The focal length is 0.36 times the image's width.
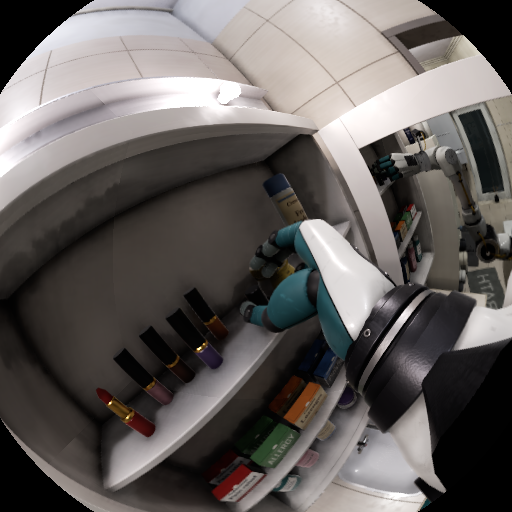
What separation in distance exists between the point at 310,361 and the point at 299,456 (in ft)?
0.610

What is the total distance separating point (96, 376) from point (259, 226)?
372 millimetres

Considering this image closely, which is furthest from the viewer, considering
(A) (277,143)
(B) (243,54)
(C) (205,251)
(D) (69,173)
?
(B) (243,54)

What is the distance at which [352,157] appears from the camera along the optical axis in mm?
274

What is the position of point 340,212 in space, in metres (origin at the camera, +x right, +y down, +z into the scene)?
(0.184, -0.095, 0.361)

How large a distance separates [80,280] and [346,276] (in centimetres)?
27.1

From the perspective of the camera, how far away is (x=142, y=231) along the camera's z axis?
21.6 cm

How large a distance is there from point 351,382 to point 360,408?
50.5cm

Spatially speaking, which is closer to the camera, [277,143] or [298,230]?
[298,230]

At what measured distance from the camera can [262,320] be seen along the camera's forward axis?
127 millimetres

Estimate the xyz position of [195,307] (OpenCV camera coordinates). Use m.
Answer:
(-0.071, 0.060, 0.200)

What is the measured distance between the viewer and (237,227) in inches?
12.56

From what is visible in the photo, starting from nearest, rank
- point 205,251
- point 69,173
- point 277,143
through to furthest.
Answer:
point 69,173 → point 205,251 → point 277,143

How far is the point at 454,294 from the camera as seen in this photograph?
3.6 centimetres

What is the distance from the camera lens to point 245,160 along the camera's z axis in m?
0.333

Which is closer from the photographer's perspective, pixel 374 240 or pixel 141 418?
pixel 141 418

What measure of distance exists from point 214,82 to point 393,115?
11.20 inches

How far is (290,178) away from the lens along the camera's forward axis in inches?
15.47

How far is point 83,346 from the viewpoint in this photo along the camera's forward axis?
0.134 metres

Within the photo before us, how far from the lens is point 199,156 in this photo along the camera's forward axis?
0.672 ft

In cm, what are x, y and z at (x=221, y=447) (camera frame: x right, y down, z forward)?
(-6.4, 35.5, 20.0)

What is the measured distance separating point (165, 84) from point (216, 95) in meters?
0.101
